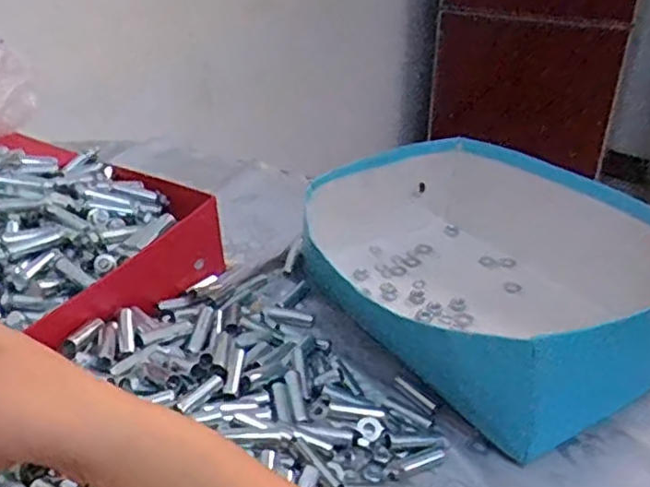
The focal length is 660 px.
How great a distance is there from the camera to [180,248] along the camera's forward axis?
1.838 ft

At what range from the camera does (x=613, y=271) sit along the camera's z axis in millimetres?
570

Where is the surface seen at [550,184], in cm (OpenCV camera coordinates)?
(20.6, -5.4, 61.1)

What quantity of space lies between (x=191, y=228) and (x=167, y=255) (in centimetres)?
3.4

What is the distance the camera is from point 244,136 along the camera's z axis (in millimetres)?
1459

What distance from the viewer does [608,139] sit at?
2.105 meters

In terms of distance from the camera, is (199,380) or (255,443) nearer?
(255,443)

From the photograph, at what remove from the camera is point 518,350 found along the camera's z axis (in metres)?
0.408

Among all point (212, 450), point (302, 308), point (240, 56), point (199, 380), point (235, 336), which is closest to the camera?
point (212, 450)

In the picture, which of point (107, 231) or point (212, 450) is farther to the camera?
point (107, 231)

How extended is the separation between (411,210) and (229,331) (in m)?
0.273

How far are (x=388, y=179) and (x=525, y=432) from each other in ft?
1.063

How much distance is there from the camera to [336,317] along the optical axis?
564 millimetres

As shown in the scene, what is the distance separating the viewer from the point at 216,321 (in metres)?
0.510

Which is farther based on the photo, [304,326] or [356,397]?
[304,326]

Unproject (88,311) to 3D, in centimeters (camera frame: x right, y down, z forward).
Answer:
(-17.3, 5.0, 48.1)

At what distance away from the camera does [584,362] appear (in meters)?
0.420

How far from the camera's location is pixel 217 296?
548 millimetres

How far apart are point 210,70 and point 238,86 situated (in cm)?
7.1

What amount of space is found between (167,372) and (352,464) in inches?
5.36

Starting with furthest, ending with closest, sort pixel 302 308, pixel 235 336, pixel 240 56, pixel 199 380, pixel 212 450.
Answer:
pixel 240 56 → pixel 302 308 → pixel 235 336 → pixel 199 380 → pixel 212 450

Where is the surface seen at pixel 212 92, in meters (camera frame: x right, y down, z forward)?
(-0.240, -0.321, 1.423)

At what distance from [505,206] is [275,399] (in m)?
0.318
